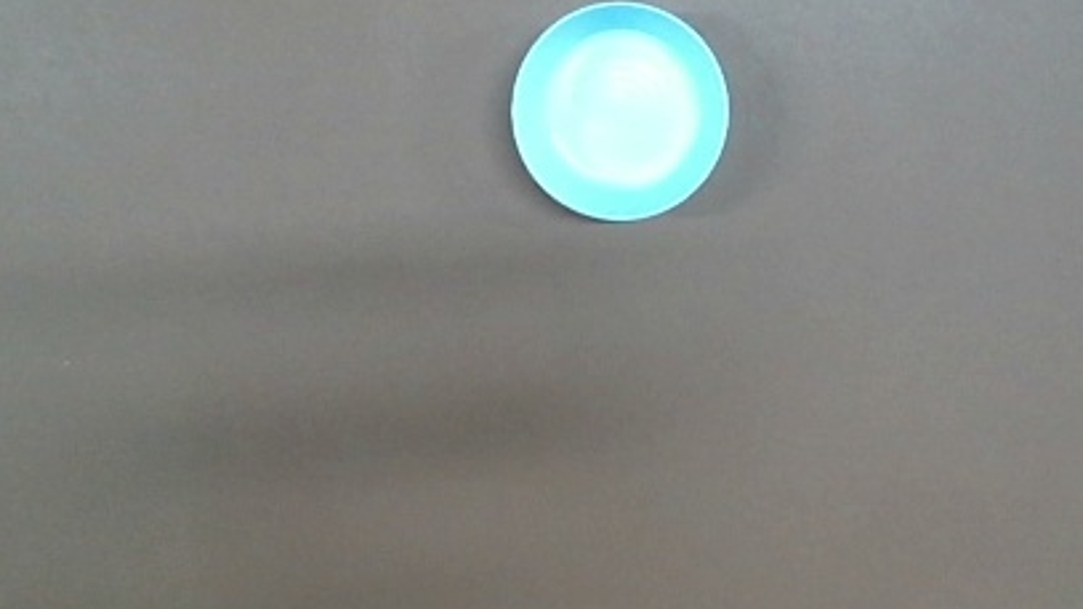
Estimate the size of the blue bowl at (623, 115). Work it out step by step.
Actual size ≈ 12.6 cm
Edges: (509, 113), (730, 113)
Size in pixels = 730 − 509 = 221 px
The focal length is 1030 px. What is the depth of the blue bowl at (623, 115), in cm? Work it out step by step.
Depth = focal length × actual size ÷ size in pixels = 1030 × 12.6 ÷ 221 = 58.7 cm
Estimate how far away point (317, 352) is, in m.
0.644
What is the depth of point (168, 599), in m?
0.679
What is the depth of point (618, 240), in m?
0.629
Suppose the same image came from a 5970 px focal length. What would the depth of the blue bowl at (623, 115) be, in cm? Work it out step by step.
Depth = focal length × actual size ÷ size in pixels = 5970 × 12.6 ÷ 221 = 340.4 cm
